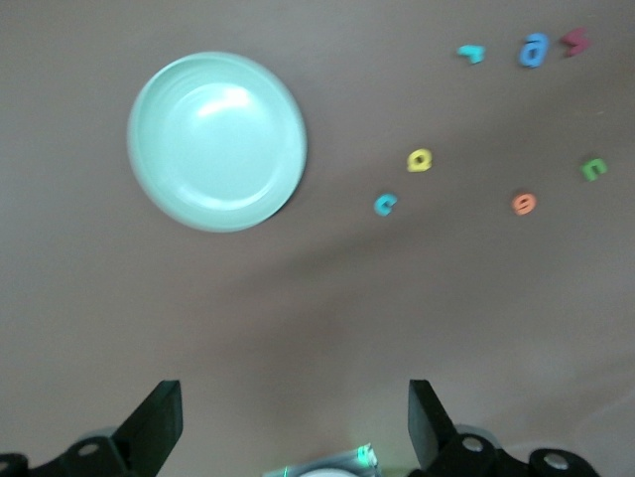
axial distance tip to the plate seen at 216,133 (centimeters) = 30.2
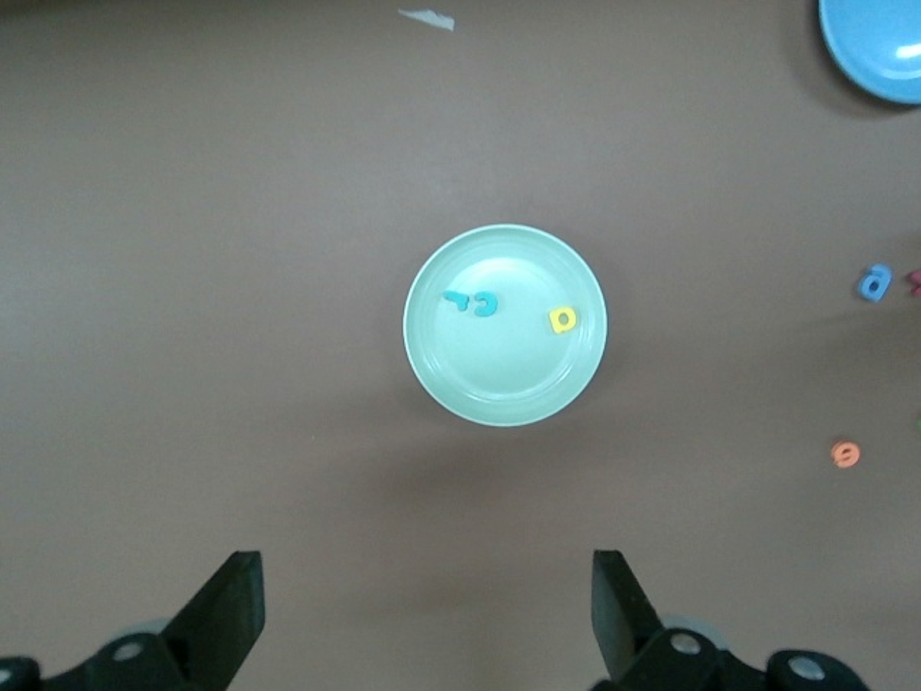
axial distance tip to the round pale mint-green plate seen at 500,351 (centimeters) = 40.3
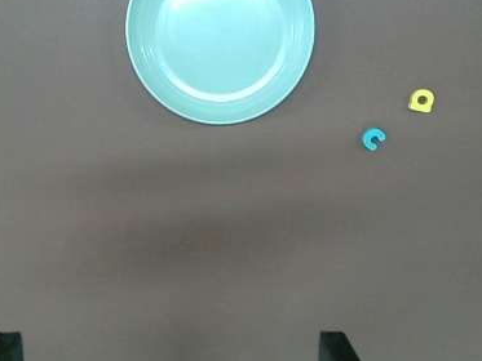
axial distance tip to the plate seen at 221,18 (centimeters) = 39.0
